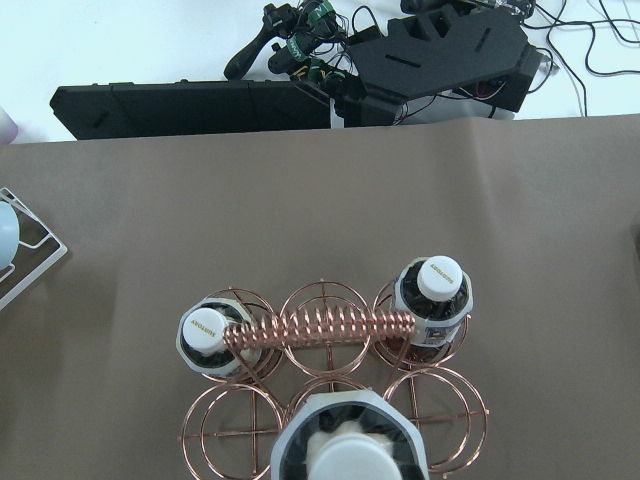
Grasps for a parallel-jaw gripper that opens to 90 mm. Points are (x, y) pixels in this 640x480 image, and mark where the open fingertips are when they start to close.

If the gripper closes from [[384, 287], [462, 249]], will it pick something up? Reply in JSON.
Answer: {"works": true}

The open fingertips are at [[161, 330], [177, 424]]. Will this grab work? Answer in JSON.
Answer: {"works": false, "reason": "misses"}

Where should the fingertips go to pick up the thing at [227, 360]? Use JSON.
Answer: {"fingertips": [[324, 303], [333, 360]]}

